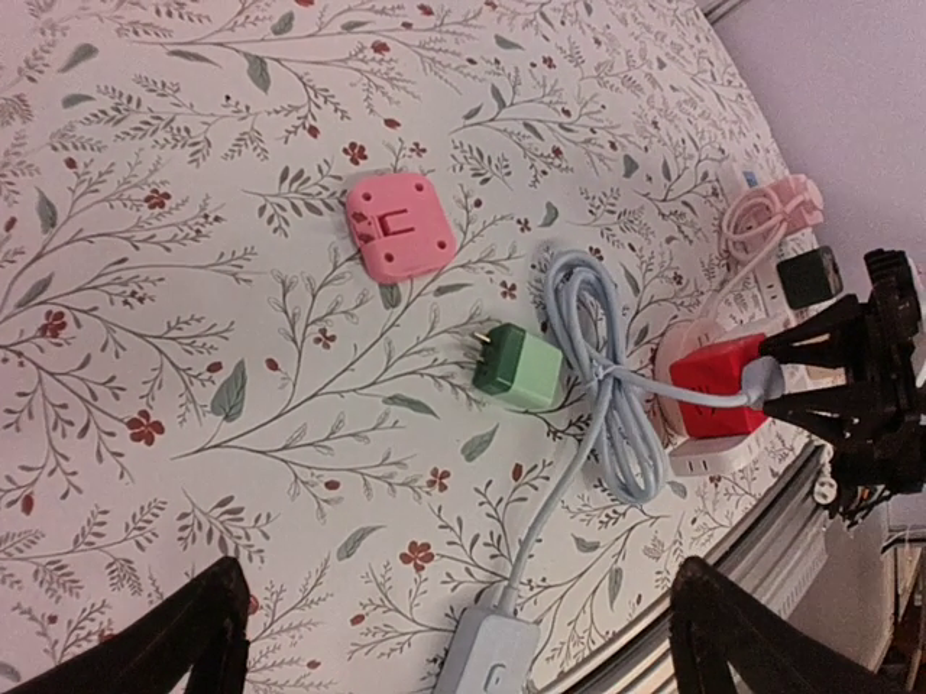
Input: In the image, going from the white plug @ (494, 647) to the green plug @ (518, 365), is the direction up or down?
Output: up
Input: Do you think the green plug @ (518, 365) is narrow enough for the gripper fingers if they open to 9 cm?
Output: yes
